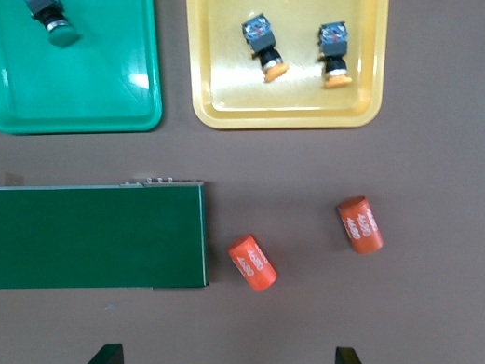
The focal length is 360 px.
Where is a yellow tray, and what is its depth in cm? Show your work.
Position in the image: (286, 107)
Opposite edges: (190, 64), (383, 64)
Span in the image = 383 - 190 = 193 px
Physical span: about 26.7 cm
Distance = focal length * physical span / span in the image = 360 * 26.7 / 193 = 49.8 cm
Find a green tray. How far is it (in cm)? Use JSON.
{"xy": [77, 94], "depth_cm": 52.6}
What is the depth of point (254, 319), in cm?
62.6
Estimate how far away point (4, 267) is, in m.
0.522
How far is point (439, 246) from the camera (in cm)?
59.0
